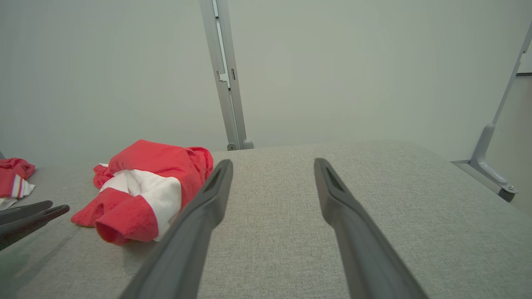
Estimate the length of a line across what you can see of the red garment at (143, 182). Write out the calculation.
True size ≈ 13.2 cm
Edges: (103, 238), (171, 145)
Size in the image = sqrt((171 - 103)^2 + (238 - 145)^2) = 115 px
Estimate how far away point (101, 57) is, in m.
0.562
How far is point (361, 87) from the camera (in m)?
0.591
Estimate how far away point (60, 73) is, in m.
0.584
